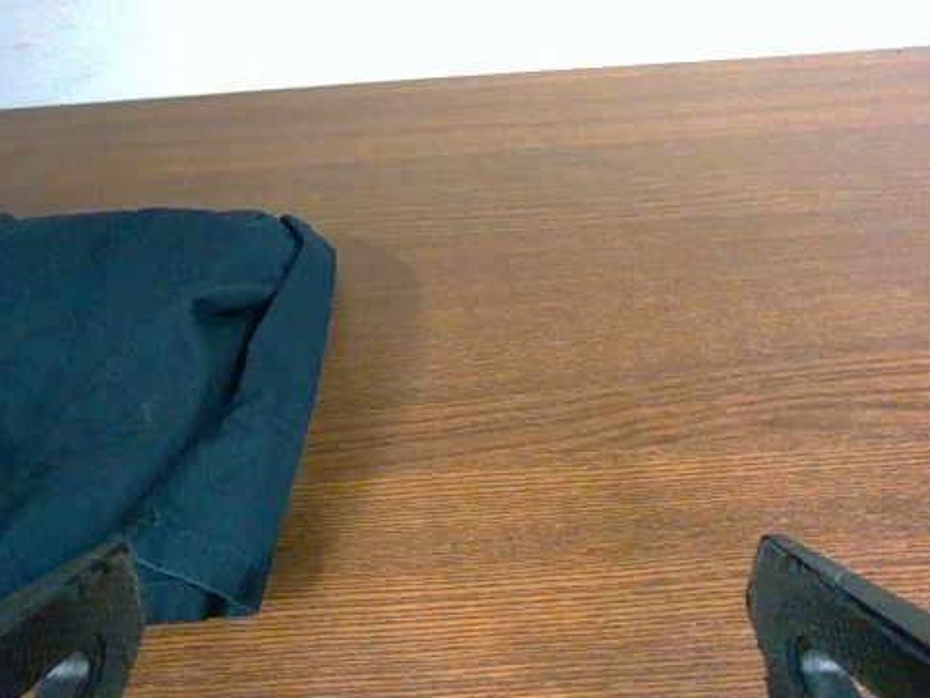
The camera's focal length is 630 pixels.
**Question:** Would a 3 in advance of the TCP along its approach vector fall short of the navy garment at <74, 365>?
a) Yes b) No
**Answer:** a) Yes

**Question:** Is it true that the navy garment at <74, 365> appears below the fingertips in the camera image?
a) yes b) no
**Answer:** b) no

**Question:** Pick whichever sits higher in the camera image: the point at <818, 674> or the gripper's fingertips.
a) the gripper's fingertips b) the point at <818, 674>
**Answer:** a) the gripper's fingertips

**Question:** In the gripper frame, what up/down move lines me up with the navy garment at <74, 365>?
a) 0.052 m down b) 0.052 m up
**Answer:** a) 0.052 m down

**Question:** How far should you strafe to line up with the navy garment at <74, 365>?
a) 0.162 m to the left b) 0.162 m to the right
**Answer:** a) 0.162 m to the left

